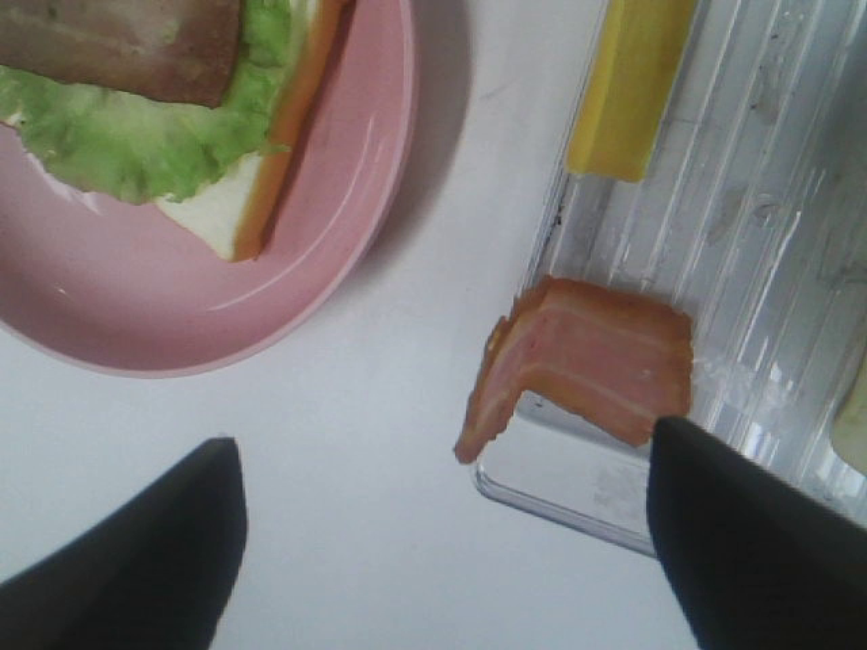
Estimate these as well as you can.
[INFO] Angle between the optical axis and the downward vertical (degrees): 18
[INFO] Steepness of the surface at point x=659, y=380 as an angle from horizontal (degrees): 11
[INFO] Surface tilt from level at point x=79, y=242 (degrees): 9
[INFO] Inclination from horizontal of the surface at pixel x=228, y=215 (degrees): 5
